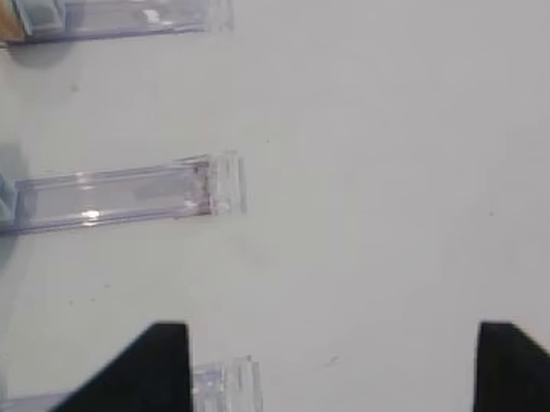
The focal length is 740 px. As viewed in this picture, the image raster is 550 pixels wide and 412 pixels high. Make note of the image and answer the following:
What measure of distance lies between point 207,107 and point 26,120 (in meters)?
0.104

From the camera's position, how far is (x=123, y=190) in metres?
0.411

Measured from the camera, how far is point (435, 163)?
410 mm

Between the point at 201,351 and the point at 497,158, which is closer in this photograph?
the point at 201,351

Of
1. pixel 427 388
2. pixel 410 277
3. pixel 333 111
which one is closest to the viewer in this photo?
pixel 427 388

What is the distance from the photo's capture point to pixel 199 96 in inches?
17.81

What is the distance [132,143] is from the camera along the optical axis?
1.417 feet

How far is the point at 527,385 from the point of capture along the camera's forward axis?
0.302ft

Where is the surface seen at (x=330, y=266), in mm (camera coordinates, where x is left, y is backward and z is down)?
(-28, -373, 31)

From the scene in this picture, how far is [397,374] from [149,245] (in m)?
0.143

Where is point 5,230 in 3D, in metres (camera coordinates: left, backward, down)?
(0.139, -0.400, 0.013)

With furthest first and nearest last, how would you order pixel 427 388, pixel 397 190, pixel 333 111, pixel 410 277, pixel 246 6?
pixel 246 6
pixel 333 111
pixel 397 190
pixel 410 277
pixel 427 388

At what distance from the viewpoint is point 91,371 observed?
34.7 centimetres

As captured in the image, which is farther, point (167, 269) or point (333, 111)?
point (333, 111)

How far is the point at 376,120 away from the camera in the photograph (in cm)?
43.2

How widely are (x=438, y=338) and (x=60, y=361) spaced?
17.6cm

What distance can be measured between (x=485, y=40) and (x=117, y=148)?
23.9 cm

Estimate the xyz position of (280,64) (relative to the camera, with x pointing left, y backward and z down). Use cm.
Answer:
(-0.4, -46.7, -8.8)

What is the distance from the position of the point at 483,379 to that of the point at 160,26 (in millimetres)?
422

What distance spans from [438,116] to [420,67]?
4.3cm

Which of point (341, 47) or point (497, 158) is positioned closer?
point (497, 158)

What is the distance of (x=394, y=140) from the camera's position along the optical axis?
1.386 feet

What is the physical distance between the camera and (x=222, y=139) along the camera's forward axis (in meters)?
0.431
